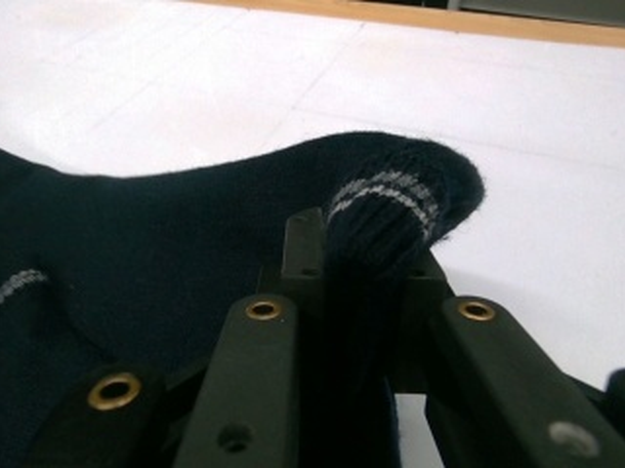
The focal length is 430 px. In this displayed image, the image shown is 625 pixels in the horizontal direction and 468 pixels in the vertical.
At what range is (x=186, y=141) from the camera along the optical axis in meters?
0.260

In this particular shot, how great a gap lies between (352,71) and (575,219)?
0.612ft

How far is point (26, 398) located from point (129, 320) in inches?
1.54

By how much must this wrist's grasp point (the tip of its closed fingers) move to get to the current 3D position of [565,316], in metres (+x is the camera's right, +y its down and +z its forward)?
(0.093, 0.027, 0.057)

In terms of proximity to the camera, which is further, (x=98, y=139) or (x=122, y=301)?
(x=98, y=139)

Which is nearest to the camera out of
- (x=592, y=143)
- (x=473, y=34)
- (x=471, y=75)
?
(x=592, y=143)

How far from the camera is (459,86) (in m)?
0.294

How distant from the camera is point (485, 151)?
0.244m

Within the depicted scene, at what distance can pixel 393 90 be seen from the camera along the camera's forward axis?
11.58 inches

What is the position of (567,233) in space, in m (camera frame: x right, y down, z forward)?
(0.120, 0.000, 0.200)

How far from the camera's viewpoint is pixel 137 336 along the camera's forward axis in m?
0.153

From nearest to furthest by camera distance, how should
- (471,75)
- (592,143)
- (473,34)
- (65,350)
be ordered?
(65,350)
(592,143)
(471,75)
(473,34)

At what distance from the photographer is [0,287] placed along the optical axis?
0.175m

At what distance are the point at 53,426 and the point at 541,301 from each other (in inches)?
6.98

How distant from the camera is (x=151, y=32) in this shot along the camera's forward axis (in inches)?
14.96

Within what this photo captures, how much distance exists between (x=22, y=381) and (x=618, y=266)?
23.8 centimetres

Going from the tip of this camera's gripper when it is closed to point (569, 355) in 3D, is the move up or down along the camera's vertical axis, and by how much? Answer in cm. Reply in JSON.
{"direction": "down", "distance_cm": 3.9}

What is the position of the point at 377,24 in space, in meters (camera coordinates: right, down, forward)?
(0.058, -0.186, 0.374)

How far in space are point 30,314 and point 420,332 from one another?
15.8 centimetres

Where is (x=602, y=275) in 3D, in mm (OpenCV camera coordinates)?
(125, 18, 182)

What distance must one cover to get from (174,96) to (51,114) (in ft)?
0.269

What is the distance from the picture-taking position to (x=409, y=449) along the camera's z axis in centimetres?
13.0

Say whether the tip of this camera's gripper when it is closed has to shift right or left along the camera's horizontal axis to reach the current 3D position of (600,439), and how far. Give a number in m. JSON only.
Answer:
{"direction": "right", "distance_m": 0.023}

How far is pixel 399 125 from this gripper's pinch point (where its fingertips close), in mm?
175

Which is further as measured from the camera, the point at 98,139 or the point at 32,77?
the point at 32,77

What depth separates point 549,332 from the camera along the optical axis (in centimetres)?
16.5

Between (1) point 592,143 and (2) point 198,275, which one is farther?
(1) point 592,143
